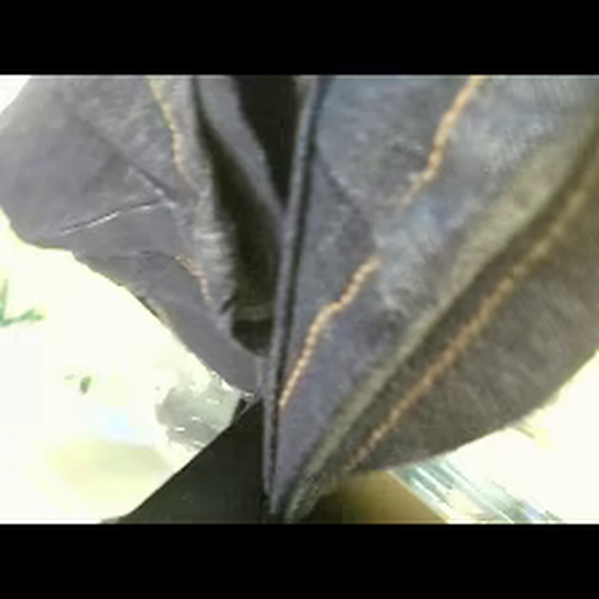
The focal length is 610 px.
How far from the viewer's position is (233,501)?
0.11 metres

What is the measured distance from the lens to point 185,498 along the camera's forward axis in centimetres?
10.8

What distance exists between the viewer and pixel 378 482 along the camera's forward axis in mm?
117

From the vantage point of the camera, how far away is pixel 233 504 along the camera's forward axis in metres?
0.11
